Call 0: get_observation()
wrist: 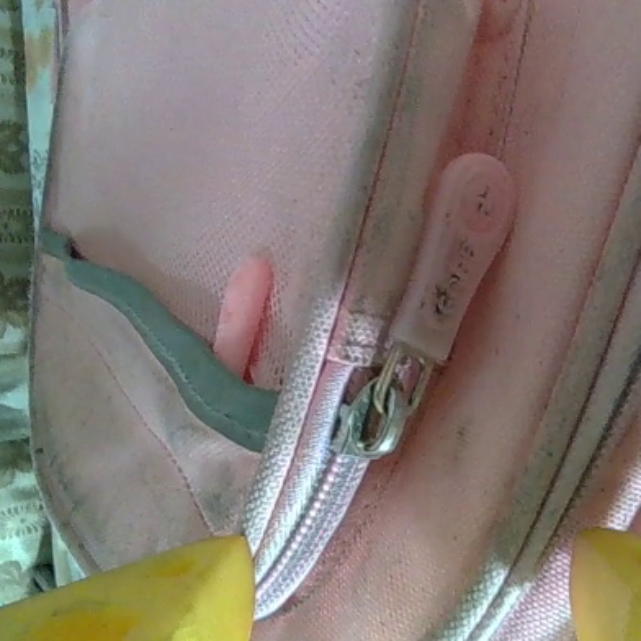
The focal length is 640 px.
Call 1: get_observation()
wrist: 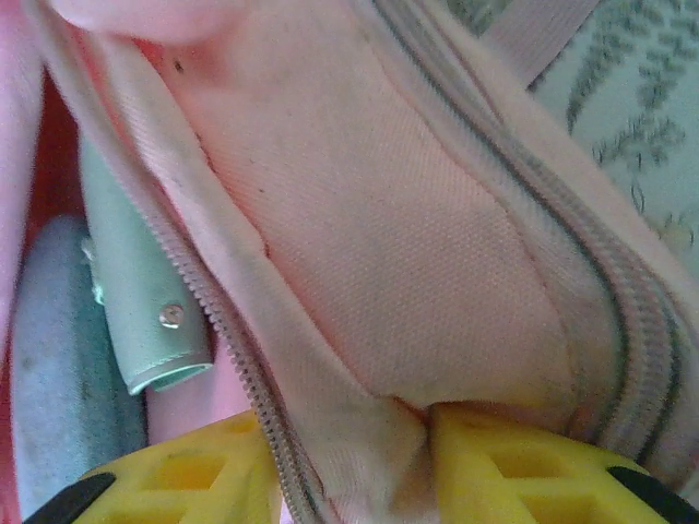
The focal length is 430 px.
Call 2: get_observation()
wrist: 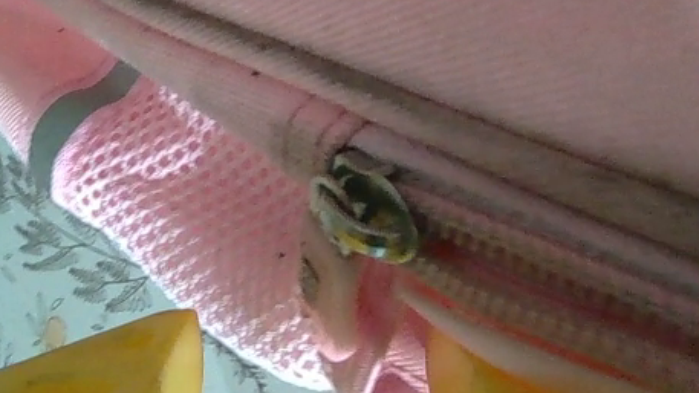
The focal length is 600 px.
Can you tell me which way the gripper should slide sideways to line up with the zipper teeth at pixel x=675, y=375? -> Right
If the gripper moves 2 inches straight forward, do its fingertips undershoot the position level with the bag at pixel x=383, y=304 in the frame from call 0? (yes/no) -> No
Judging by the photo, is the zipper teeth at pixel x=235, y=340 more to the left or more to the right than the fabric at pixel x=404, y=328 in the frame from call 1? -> Left
